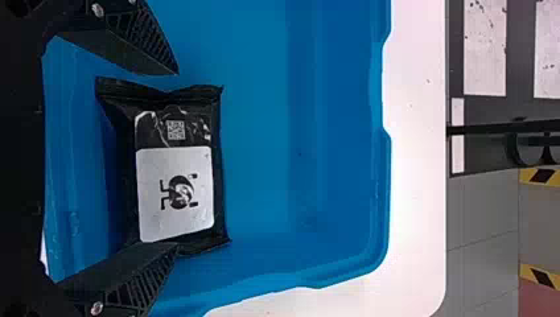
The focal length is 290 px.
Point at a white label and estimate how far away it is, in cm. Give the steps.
Pixel: (173, 169)
Edges: (173, 149), (178, 236)
Size in the image = √((178 - 173)² + (236 - 149)²) = 87 px
Actual size ≈ 6.5 cm
Distance from the camera = focal length × actual size / size in the image = 290 × 6.5 / 87 = 21.7 cm
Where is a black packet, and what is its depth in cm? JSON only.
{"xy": [160, 120], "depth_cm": 19.8}
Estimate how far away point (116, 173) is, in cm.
20.6
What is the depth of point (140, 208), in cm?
19.3
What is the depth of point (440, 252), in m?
0.391
